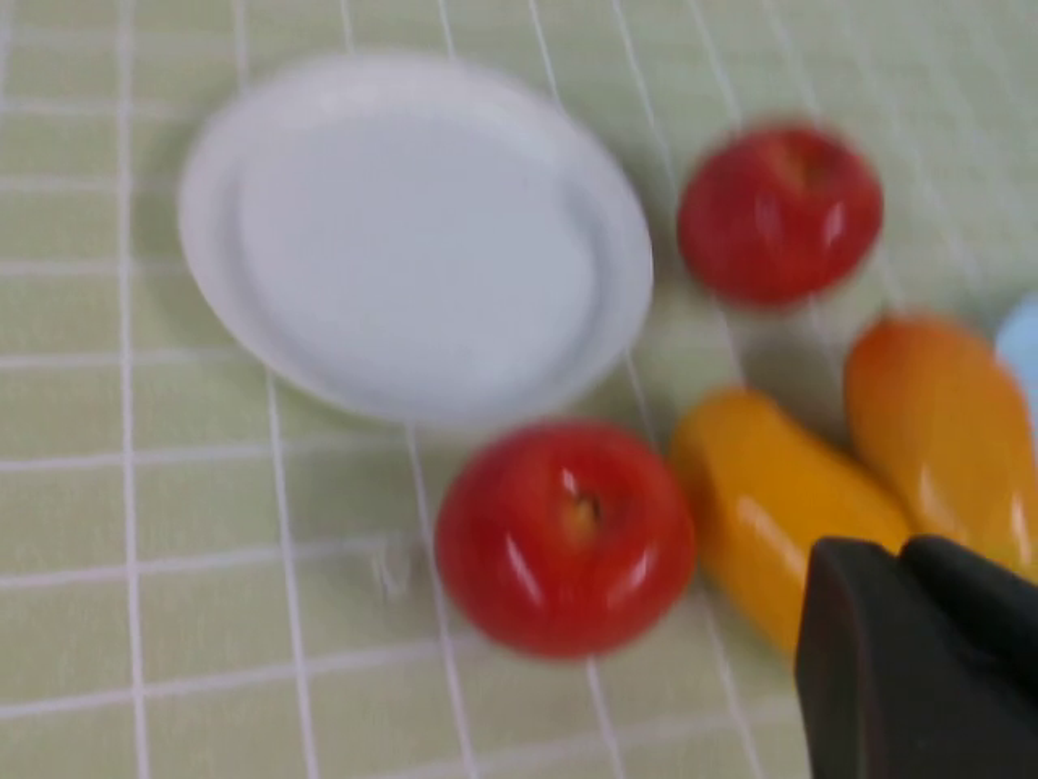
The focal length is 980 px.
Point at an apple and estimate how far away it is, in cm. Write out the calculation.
Position in the image: (568, 534)
Edge pixels: (444, 587), (681, 492)
Span in pixels = √((681 - 444)² + (587 - 492)²) = 255 px
Actual span ≈ 7.7 cm
Distance = focal length · actual span / span in pixels = 980 · 7.7 / 255 = 29.6 cm
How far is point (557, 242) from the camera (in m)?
0.416
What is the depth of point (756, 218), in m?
0.375
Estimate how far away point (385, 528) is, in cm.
34.0
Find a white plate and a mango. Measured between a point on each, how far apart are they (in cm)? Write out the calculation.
White plate: at (406, 231), depth ≈ 40.1 cm
Mango: at (769, 487), depth ≈ 32.7 cm
Difference across the image ≈ 16.2 cm
Depth difference = 40.1 - 32.7 = 7.4 cm
Distance = √(difference across the image² + depth difference²) = √(16.2² + 7.4²) = 17.8 cm
